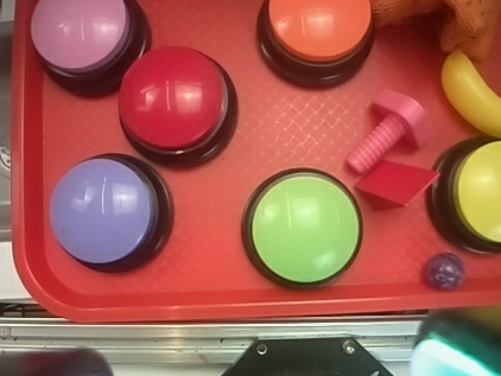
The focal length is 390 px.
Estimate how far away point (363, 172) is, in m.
0.28
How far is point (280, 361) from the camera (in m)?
0.27
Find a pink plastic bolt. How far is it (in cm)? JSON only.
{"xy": [386, 131], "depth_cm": 27.2}
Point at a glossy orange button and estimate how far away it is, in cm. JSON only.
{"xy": [318, 20], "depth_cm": 26.2}
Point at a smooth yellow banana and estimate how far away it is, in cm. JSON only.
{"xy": [487, 97], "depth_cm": 27.6}
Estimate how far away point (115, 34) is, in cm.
26.2
